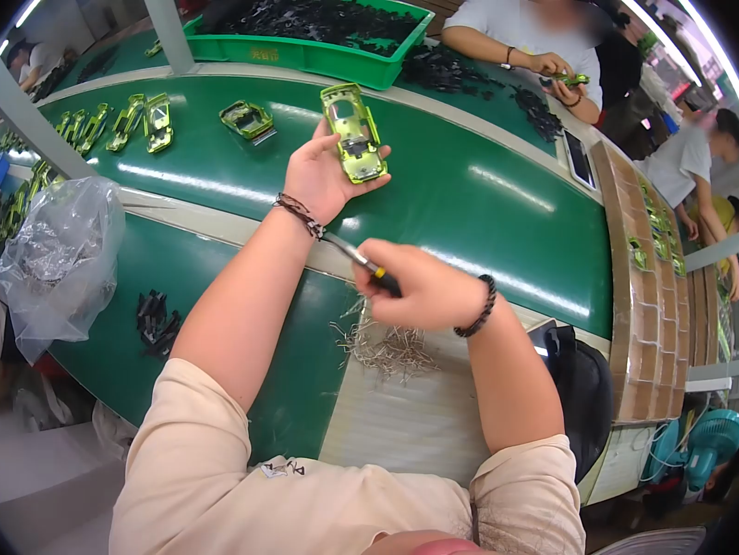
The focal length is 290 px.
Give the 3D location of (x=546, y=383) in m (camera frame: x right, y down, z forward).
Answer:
(0.194, 0.113, 0.250)

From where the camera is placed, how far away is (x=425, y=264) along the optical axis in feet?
0.781

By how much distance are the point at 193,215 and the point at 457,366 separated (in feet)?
1.367

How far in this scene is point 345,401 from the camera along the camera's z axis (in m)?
0.315

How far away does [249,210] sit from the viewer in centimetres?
36.3

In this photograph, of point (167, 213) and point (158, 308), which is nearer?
point (158, 308)

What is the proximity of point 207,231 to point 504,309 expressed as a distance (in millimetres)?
372

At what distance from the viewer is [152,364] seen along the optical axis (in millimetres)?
290

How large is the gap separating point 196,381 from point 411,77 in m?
0.603

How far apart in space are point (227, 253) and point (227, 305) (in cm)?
12.2

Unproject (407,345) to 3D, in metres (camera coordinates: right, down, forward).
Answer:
(0.047, 0.082, 0.334)

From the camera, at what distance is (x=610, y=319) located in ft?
1.353

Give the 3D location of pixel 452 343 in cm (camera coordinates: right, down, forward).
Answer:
(10.6, 8.4, 34.7)

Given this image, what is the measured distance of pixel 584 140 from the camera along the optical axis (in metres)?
0.520

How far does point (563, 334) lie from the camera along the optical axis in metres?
0.339

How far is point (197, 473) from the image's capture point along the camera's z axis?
146 millimetres

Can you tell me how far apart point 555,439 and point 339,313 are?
0.309 meters

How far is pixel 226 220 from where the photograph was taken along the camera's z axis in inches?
13.70

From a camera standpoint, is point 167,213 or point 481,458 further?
point 167,213

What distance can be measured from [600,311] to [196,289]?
69.6 cm
